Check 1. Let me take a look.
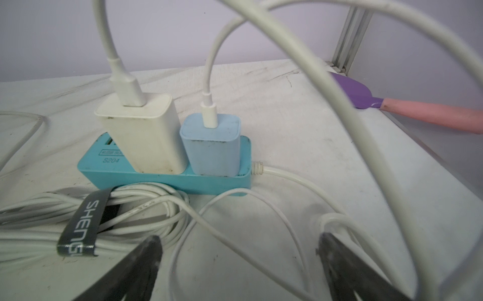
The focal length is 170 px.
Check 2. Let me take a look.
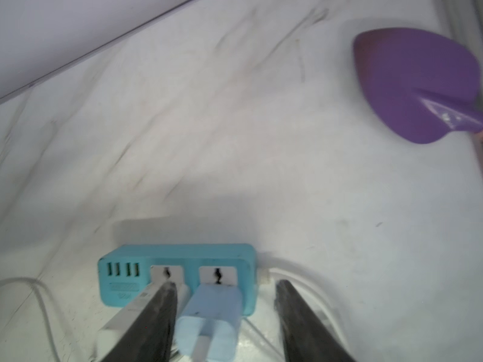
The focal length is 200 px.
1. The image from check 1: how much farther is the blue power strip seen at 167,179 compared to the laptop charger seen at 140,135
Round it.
3 cm
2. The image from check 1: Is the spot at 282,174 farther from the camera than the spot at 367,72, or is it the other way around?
The spot at 367,72
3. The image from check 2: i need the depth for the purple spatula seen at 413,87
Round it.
16 cm
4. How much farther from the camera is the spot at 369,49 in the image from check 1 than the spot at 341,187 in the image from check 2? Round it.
15 cm
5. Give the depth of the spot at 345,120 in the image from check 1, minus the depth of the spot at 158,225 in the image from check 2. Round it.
-15 cm
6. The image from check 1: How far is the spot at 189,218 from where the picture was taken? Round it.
15 cm
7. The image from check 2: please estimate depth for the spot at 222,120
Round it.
20 cm
